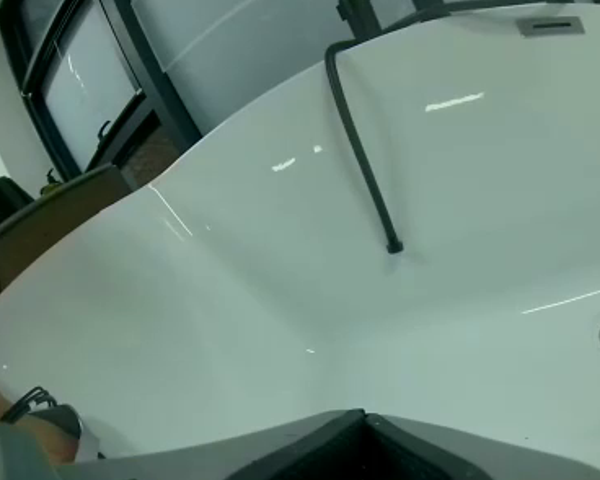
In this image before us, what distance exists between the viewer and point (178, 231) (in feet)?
1.457

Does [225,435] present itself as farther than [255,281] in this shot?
No

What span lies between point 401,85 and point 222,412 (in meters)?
0.508

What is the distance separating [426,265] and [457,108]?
0.712 ft

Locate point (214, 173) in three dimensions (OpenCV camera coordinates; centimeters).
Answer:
(-13.8, -10.7, 41.3)

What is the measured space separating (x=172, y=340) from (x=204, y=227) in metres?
0.191

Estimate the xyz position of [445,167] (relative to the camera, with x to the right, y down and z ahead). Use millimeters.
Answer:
(180, -102, 283)

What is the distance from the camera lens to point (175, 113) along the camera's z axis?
3.091ft

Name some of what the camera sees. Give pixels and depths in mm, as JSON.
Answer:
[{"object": "black hose", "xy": [359, 151], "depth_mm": 315}]

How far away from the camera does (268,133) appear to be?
0.366 meters

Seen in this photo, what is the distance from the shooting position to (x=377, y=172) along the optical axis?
12.62 inches

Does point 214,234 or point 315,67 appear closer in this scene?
point 315,67

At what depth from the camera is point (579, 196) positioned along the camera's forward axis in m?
0.205

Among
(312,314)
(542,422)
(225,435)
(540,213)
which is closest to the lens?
(542,422)

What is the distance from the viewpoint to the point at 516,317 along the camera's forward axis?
247mm

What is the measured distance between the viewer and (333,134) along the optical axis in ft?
1.091

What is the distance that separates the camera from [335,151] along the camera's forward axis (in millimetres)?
337

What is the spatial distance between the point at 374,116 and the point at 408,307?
0.916 feet
